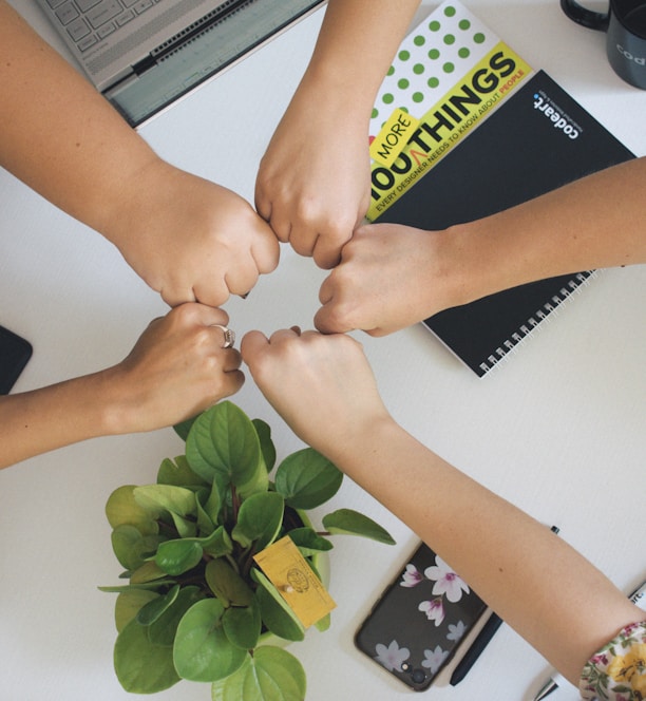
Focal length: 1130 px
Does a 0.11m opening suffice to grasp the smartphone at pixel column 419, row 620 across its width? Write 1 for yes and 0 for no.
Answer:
1
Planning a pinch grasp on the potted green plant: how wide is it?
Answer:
I'd put it at 0.188m.
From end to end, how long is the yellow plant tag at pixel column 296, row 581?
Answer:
Around 0.060m long.
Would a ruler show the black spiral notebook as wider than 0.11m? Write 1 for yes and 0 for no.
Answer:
1
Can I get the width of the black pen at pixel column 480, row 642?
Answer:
0.010m
